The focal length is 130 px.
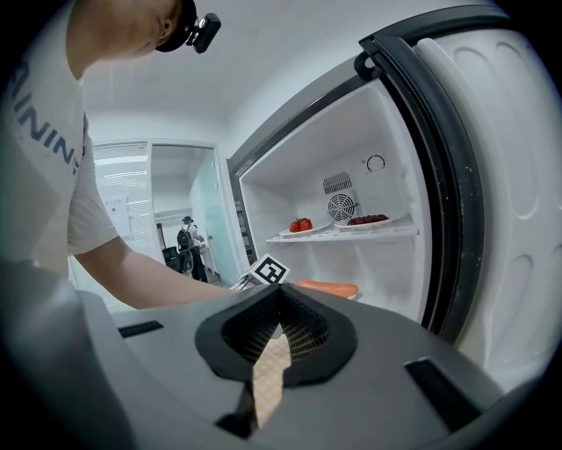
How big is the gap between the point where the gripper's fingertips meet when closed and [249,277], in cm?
16.7

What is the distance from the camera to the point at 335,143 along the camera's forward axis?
0.233 m

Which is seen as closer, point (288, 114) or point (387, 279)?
point (387, 279)

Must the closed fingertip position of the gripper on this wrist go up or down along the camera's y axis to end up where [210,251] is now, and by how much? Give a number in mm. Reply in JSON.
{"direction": "down", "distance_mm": 522}

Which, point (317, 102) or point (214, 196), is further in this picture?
point (214, 196)

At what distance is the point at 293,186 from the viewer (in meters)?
0.448

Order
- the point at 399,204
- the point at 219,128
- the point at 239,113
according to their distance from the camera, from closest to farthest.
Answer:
the point at 399,204 < the point at 239,113 < the point at 219,128

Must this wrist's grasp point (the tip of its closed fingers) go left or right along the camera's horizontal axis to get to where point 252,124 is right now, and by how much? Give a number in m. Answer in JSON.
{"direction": "left", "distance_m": 0.311}

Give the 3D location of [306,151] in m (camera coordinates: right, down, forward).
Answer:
(0.051, -0.146, 0.252)

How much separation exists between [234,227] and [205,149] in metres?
1.174

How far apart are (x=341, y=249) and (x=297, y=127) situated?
1.155ft

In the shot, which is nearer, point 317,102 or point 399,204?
point 317,102

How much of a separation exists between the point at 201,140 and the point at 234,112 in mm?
573

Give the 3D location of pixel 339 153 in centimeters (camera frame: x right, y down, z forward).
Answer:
(13.7, -16.6, 28.3)

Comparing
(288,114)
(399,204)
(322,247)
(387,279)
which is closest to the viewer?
(399,204)

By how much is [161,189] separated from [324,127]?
3.647 meters

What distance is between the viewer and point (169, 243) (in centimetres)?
261.9

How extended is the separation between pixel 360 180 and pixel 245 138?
4.905 feet

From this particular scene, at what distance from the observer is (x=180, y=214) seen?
111.57 inches

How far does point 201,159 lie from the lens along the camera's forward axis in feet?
6.179

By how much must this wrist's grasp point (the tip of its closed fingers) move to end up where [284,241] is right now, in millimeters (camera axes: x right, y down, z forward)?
(12, -9, 213)

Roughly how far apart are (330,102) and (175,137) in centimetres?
195.3

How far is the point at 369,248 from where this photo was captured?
328 millimetres

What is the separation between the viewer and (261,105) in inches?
42.82

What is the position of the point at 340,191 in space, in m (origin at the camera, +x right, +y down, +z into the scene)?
(0.161, -0.088, 0.345)

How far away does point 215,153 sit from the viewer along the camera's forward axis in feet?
5.153

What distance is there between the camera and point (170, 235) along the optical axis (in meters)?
2.666
